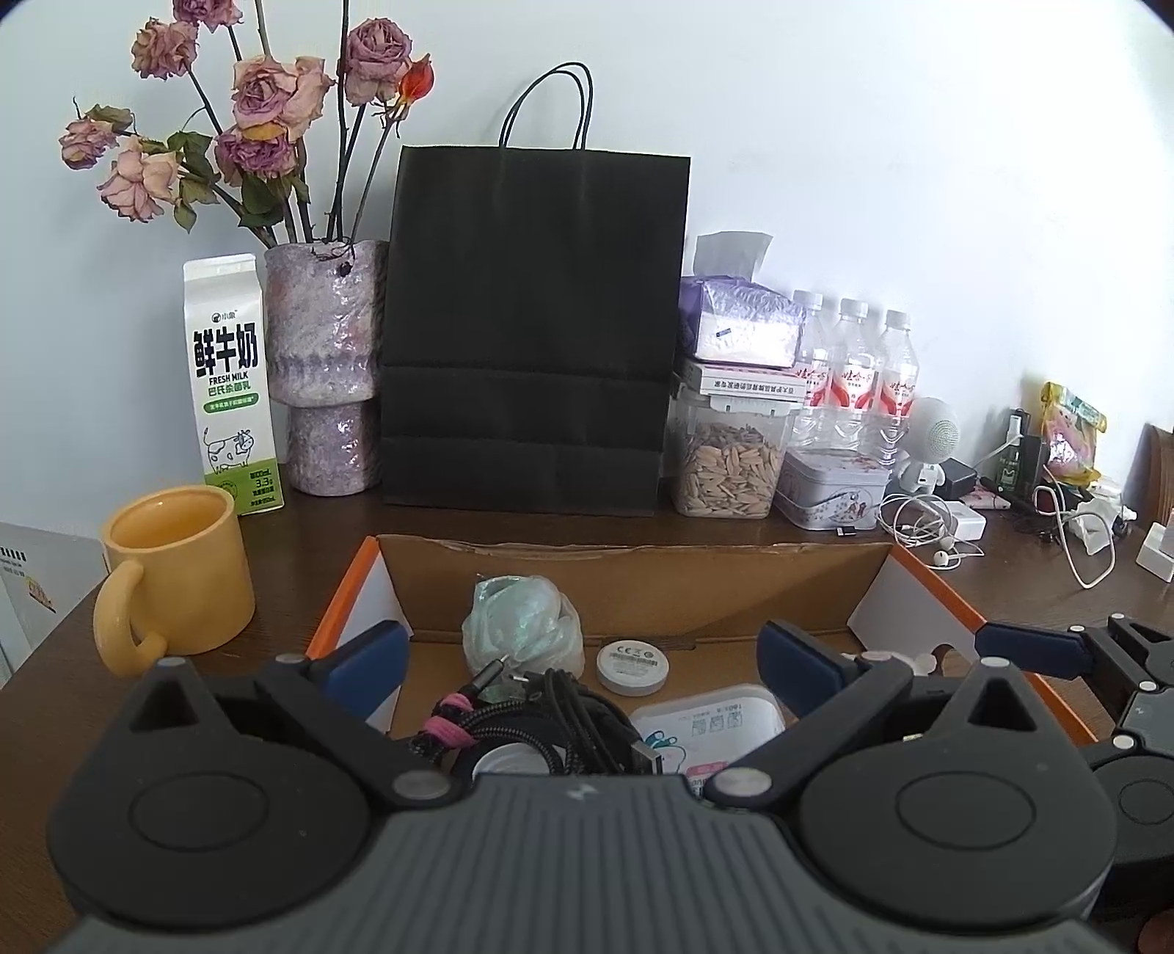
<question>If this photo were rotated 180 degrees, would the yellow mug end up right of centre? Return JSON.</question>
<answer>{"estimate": "yes"}</answer>
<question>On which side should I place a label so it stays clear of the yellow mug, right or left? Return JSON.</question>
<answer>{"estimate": "right"}</answer>
